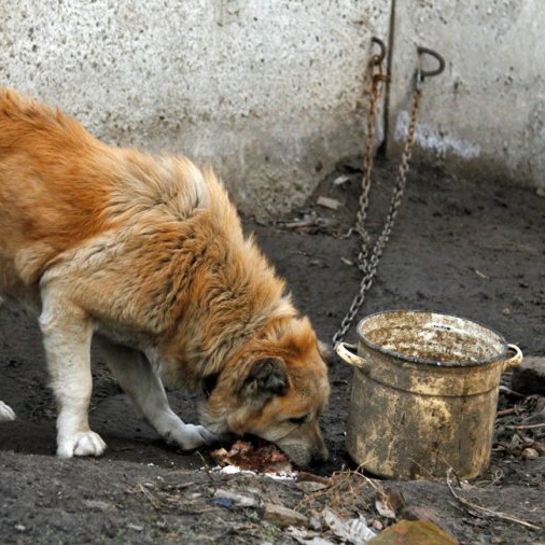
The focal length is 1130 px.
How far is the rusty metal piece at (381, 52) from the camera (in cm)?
968.8
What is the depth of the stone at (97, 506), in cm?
453.1
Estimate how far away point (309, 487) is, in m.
5.059
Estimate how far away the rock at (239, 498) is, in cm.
476.2
